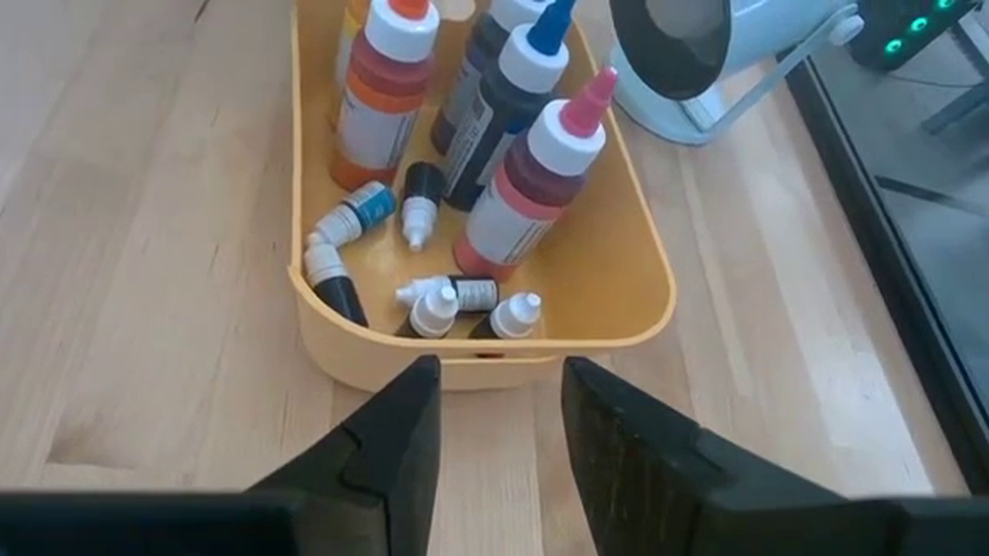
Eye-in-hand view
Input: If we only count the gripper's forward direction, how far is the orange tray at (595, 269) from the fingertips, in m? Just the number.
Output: 0.148
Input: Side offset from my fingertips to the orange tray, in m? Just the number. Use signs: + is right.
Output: 0.057
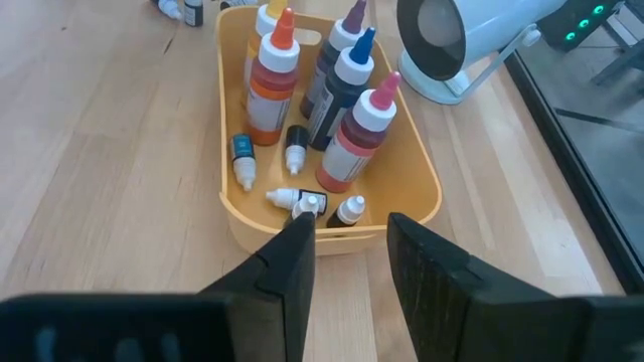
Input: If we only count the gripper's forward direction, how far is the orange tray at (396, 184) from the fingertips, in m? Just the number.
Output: 0.149
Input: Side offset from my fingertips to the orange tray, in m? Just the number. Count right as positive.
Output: 0.050
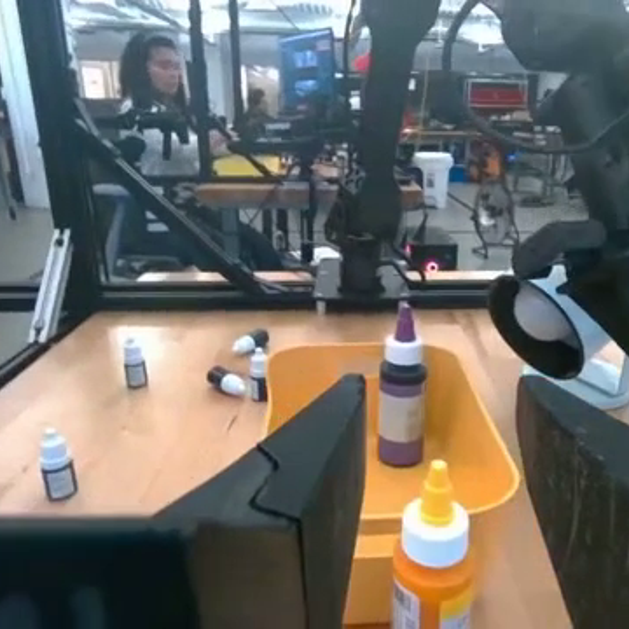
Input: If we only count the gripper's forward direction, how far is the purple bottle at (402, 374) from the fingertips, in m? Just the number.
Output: 0.263
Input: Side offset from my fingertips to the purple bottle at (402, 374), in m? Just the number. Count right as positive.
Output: -0.004
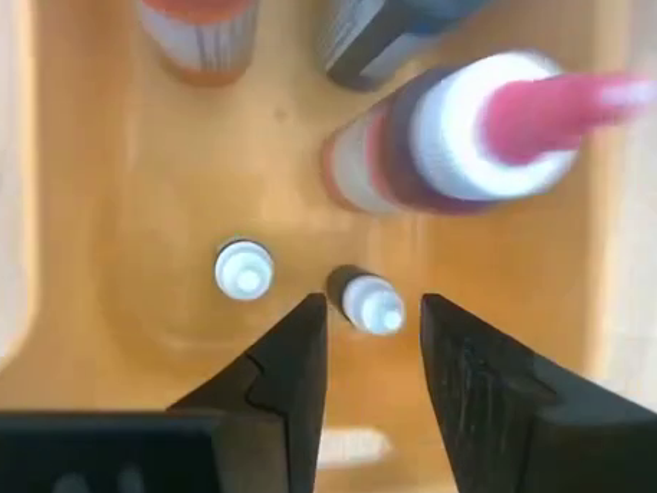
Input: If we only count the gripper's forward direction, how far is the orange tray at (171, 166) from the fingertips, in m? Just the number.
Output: 0.073
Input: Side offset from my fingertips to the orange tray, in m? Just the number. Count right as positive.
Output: -0.066
